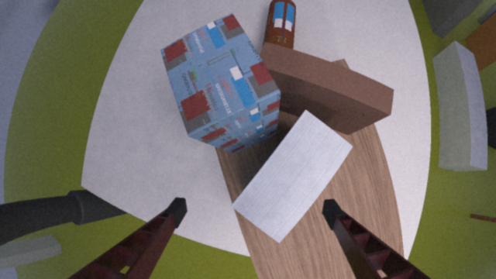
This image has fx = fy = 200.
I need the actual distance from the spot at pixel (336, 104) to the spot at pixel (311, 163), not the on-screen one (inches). 2.9
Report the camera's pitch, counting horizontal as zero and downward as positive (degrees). 79
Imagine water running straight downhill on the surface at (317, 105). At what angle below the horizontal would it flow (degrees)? 90
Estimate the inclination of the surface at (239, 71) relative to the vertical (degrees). 90
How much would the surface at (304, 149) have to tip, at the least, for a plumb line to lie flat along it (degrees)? 90
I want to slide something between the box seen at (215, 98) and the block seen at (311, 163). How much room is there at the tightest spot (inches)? 0.7
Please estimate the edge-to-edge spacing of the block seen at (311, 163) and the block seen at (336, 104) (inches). 0.8
